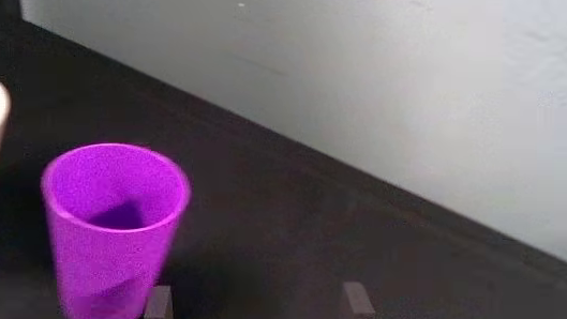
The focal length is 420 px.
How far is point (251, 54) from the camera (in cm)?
75.3
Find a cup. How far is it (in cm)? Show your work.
Location: (117, 198)
Edges: (108, 143), (137, 318)
Apparent span = sqrt((137 - 108)**2 + (318 - 143)**2) = 177 px
True span ~ 9.7 cm
Depth = focal length * true span / apparent span = 420 * 9.7 / 177 = 23.0 cm
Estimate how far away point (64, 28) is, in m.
0.924
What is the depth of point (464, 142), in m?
0.660
